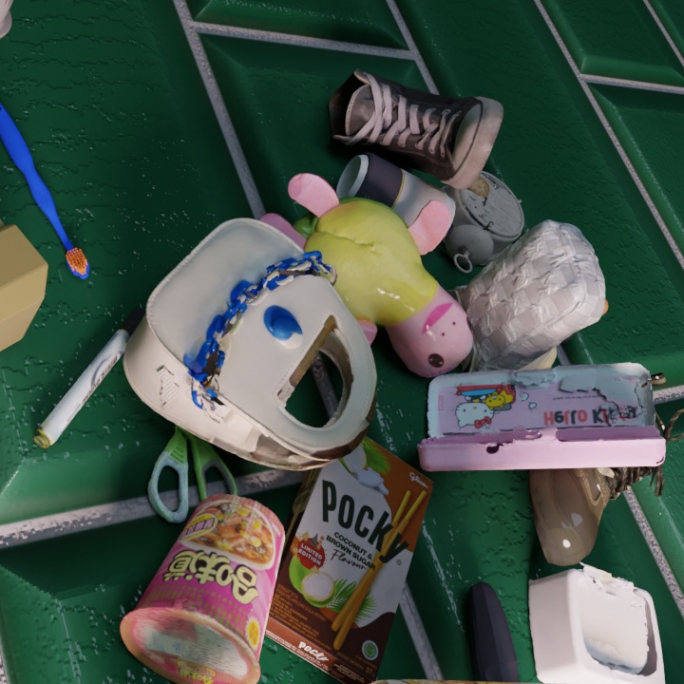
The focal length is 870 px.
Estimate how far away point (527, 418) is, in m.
0.739
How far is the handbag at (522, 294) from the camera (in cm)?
85.0
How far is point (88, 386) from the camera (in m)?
0.667
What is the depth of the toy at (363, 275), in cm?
82.0
